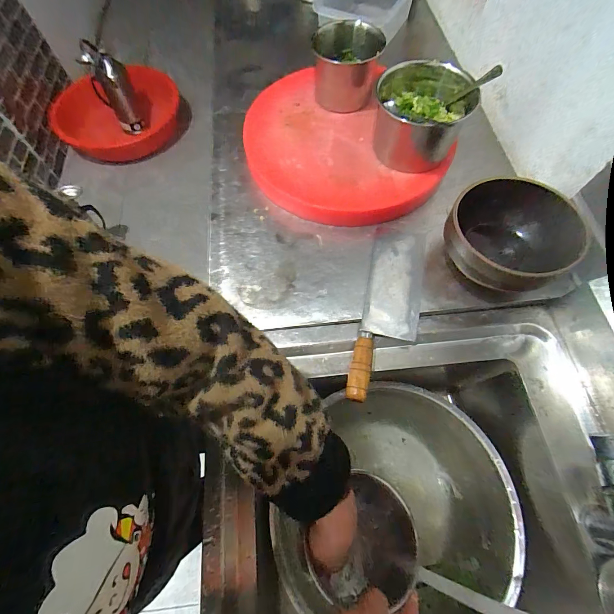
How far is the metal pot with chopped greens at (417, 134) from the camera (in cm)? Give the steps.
Edges: (423, 59), (423, 172)
Actual span ≈ 19.7 cm
Span in pixels = 172 - 59 = 113 px
Focal length ≈ 320 px
Distance = focal length × actual span / span in pixels = 320 × 19.7 / 113 = 55.8 cm
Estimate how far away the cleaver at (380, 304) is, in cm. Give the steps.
Edges: (397, 229), (363, 401)
Actual span ≈ 27.7 cm
Span in pixels = √((397 - 363)² + (401 - 229)²) = 175 px
Distance = focal length × actual span / span in pixels = 320 × 27.7 / 175 = 50.7 cm
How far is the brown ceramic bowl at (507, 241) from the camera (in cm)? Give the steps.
Edges: (443, 234), (589, 234)
Actual span ≈ 22.9 cm
Span in pixels = 589 - 443 = 146 px
Distance = focal length × actual span / span in pixels = 320 × 22.9 / 146 = 50.2 cm
